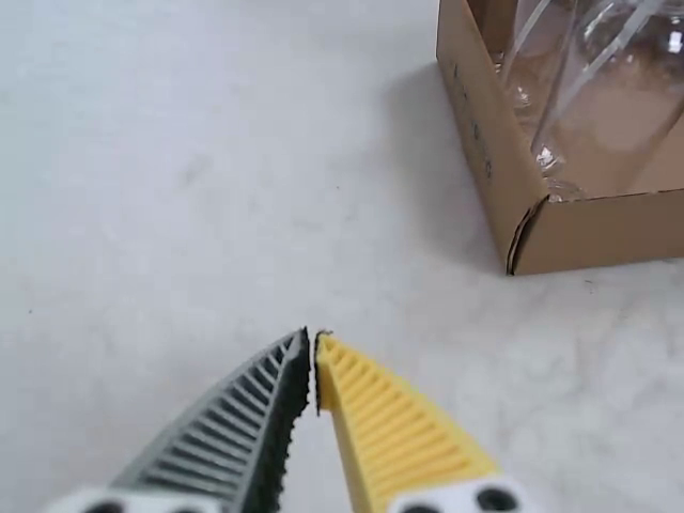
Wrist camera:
**What distance is the point at (x=31, y=268) from the camera at (millimeters)?**
231mm

**Can you see whether the point at (x=62, y=65) or the point at (x=623, y=372) is farther from the camera?**
the point at (x=62, y=65)

**The point at (x=233, y=352) closer than 400mm to the lens? (Y/N)**
Y

